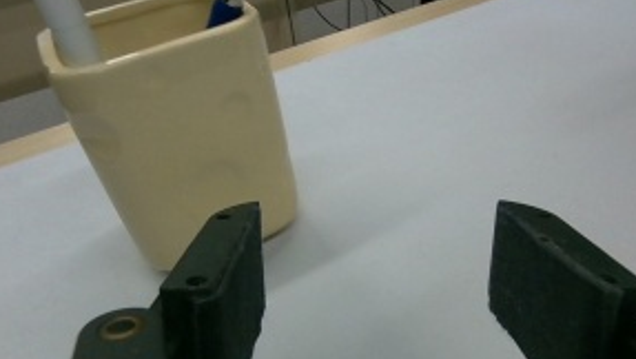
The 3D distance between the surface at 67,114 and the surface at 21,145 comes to 0.308 metres.
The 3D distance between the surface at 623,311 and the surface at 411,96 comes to 0.307 metres.
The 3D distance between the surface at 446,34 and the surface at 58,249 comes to 0.364 metres.
